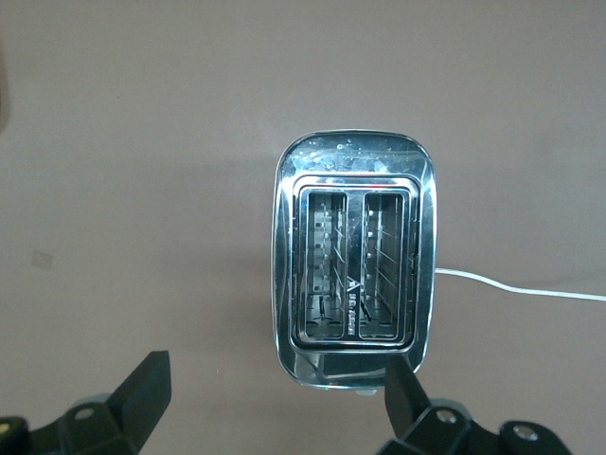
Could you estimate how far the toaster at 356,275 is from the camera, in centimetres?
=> 35 centimetres
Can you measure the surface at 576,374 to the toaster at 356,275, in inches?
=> 17 inches
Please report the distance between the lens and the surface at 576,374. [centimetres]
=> 54 centimetres
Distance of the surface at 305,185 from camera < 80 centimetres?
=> Yes
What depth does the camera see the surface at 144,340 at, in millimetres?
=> 544 millimetres
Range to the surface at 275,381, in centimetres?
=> 55 centimetres
